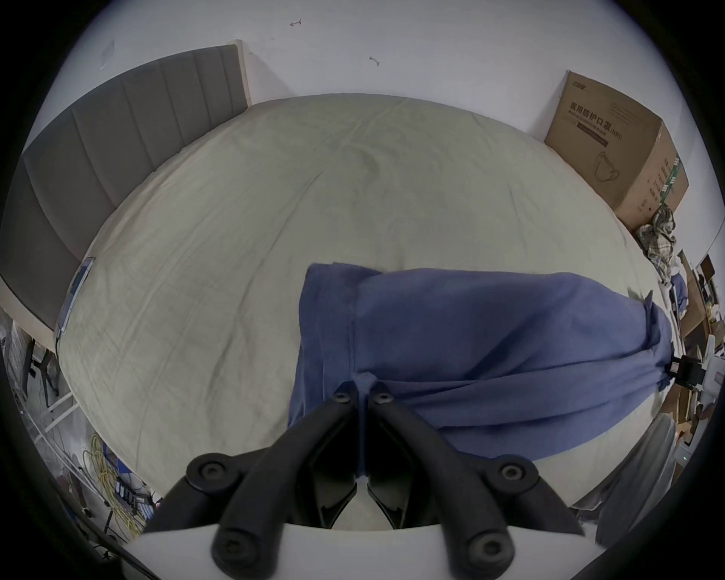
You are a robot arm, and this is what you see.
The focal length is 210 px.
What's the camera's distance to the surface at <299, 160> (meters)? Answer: 0.262 meters
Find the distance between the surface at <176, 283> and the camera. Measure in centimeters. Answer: 15.0 centimeters
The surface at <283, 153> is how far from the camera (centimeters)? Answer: 27.8 centimeters
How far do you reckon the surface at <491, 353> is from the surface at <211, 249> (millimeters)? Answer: 255 millimeters
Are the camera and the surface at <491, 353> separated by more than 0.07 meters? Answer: yes
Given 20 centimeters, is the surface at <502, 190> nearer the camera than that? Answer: no
